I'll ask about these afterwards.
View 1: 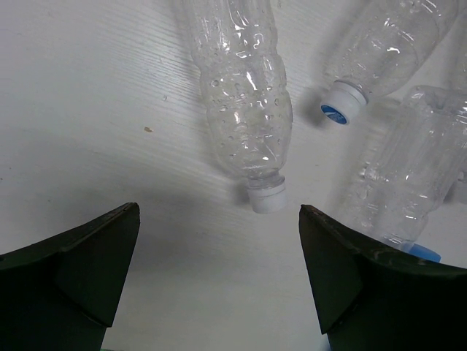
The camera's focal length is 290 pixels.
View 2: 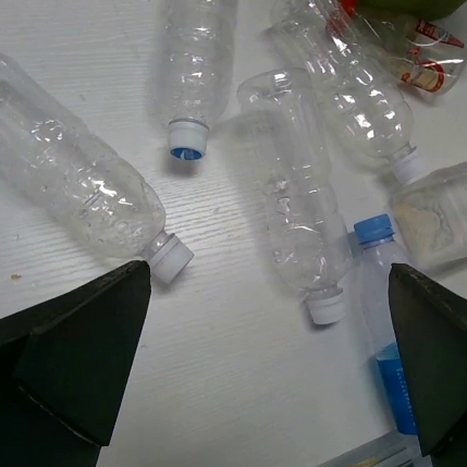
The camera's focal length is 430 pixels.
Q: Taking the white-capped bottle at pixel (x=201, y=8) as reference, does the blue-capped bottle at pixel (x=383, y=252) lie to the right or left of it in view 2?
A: right
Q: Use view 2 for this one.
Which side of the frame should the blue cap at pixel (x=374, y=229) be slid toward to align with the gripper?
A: left
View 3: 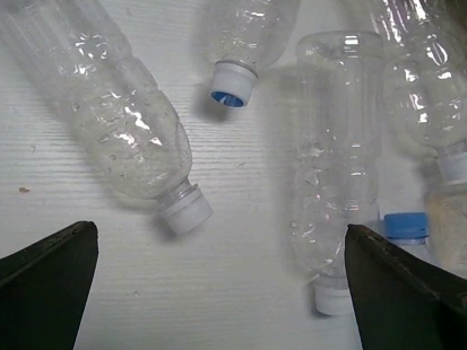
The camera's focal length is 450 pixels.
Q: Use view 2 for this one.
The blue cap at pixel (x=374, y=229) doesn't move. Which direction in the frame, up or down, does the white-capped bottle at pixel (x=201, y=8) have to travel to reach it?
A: down
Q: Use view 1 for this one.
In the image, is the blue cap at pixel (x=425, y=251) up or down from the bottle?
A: down
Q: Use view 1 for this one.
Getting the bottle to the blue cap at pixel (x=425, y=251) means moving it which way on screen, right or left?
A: right
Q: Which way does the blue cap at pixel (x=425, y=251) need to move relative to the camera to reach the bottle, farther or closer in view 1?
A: closer
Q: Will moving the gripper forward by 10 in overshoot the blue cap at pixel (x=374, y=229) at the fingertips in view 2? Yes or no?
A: Yes.
